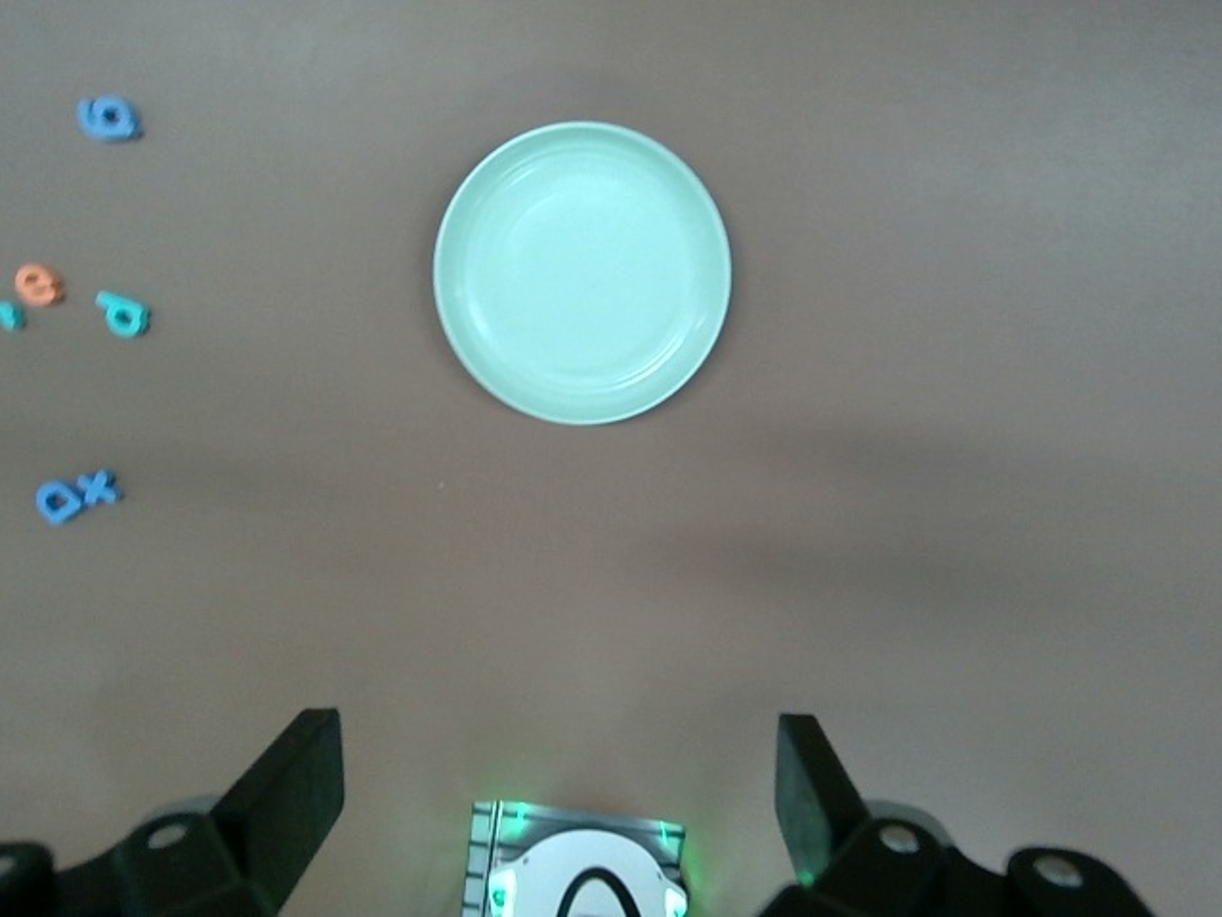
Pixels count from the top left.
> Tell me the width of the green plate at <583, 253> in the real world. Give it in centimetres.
19.9 cm
